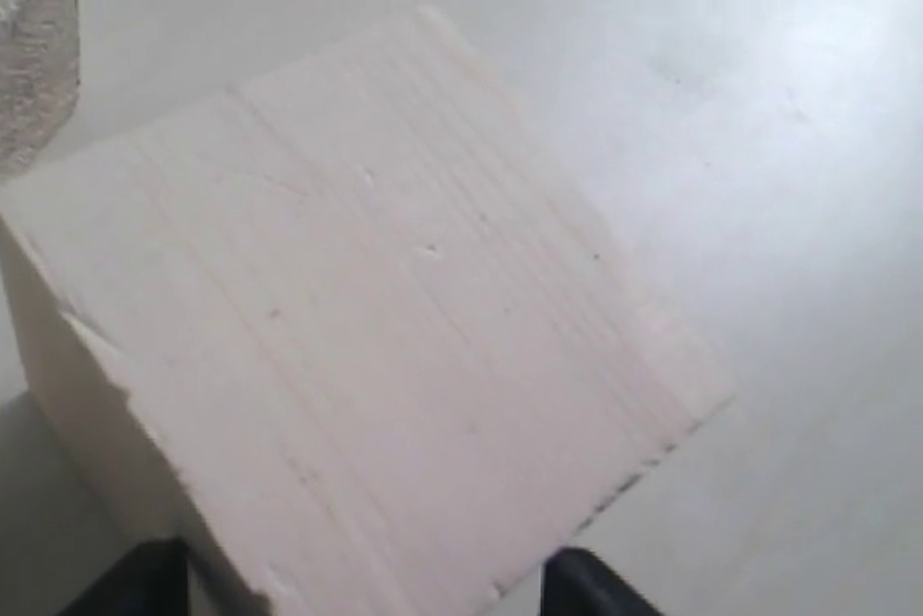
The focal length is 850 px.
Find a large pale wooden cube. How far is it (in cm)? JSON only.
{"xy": [341, 343], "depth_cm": 11.3}
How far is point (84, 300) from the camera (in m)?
0.105
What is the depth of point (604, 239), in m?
0.136
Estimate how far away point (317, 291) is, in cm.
11.5
